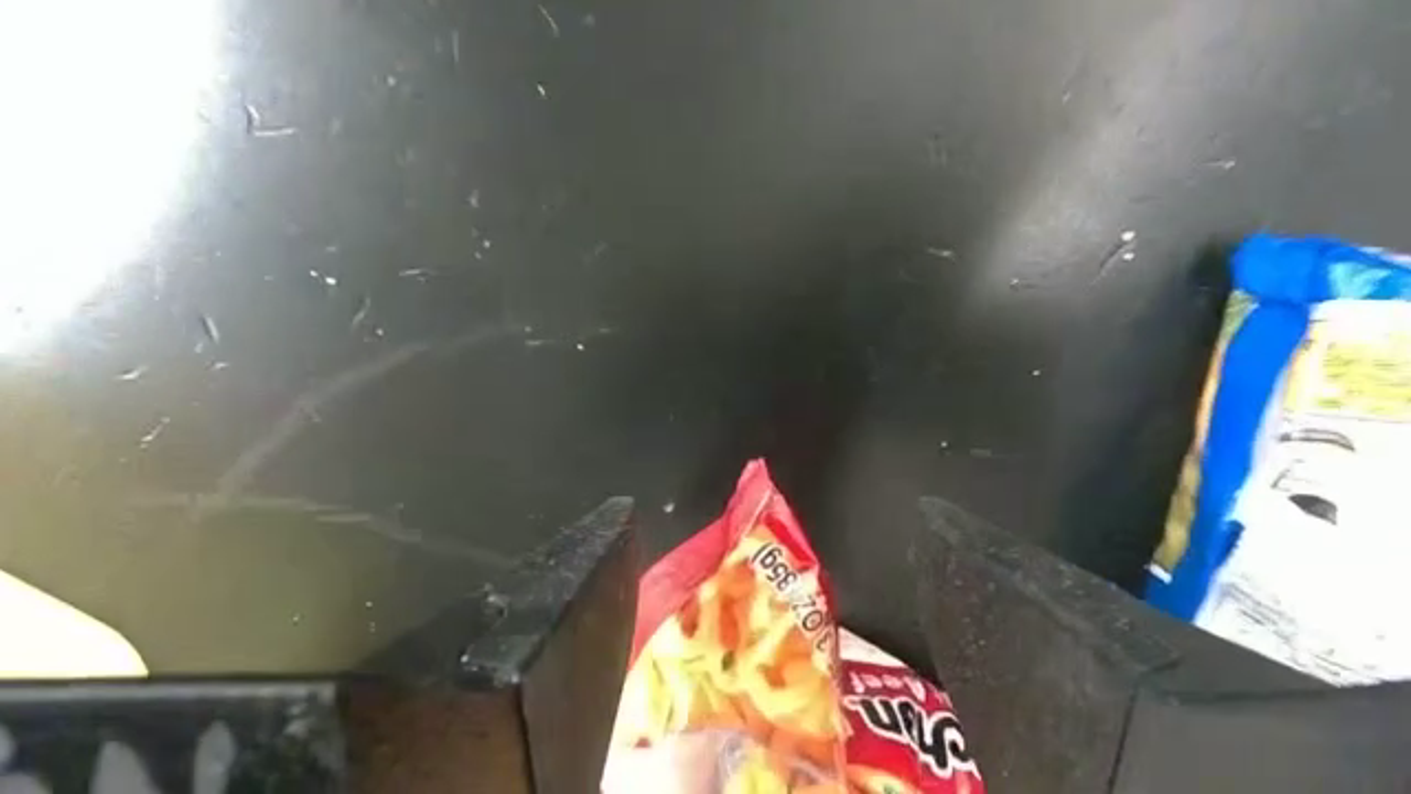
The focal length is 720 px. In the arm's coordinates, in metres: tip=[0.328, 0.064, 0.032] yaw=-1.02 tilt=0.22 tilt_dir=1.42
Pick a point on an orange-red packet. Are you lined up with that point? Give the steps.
Orange-red packet: pixel (759, 660)
Where the gripper would land: (777, 529)
Error right in the picture ~ -0.002 m
Error up in the picture ~ -0.016 m
Picture right, in the arm's axes = (cos(yaw), sin(yaw)) = (cos(-1.02), sin(-1.02)) = (0.523, -0.852)
Picture up, in the arm's axes = (-sin(yaw), cos(yaw)) = (0.852, 0.523)
Move = error right * picture right + error up * picture up = -0.002 * (0.523, -0.852) + (-0.016) * (0.852, 0.523) = (-0.015, -0.007) m
Goal = tip + move = (0.328, 0.064) + (-0.015, -0.007) = (0.313, 0.057) m
Distance to move = sqrt((-0.015)**2 + (-0.007)**2) = 0.017 m
Lined up (within 0.02 m)? 0.017 < 0.02, so yes
